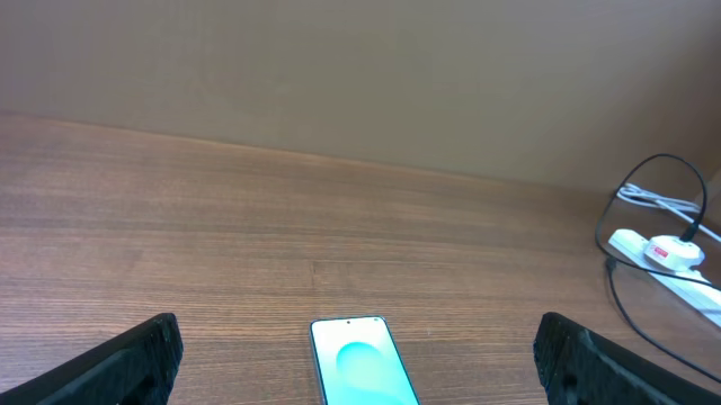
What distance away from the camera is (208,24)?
0.50 meters

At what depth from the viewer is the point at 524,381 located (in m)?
0.32

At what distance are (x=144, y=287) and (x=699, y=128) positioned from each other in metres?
1.04

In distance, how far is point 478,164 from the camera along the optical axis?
27.91 inches

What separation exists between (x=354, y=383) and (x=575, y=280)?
1.165ft

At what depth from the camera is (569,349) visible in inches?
3.17

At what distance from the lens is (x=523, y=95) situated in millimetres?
647

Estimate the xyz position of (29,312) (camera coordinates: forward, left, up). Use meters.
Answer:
(0.264, 0.242, -0.080)

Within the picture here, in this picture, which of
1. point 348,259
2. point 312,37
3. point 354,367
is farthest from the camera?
point 312,37

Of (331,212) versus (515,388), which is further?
(331,212)

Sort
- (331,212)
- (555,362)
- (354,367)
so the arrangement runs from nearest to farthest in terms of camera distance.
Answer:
(555,362) < (354,367) < (331,212)

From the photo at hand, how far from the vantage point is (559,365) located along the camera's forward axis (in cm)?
8.5

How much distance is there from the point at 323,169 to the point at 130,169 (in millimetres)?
265

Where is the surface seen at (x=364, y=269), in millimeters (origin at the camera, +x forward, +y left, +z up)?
(396, -3, -72)

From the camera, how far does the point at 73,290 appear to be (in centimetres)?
28.7

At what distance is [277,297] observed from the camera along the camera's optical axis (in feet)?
1.09

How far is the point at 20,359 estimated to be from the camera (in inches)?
9.27

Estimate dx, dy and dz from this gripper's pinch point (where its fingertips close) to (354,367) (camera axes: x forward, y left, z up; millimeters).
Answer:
(185, 5, -93)

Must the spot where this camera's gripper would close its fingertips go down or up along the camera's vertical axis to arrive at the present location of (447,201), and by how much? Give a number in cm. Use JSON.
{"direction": "up", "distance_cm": 3.6}

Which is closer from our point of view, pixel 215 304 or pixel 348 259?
pixel 215 304

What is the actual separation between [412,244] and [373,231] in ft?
0.17

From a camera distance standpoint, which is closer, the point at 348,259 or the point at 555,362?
the point at 555,362

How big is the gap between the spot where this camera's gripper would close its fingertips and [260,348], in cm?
21.9

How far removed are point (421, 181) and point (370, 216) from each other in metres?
0.18

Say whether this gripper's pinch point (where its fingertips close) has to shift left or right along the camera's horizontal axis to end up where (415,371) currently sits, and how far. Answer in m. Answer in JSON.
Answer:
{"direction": "right", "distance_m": 0.045}

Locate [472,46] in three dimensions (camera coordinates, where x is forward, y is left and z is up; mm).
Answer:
(583, -178, 252)

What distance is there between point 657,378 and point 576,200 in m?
0.77
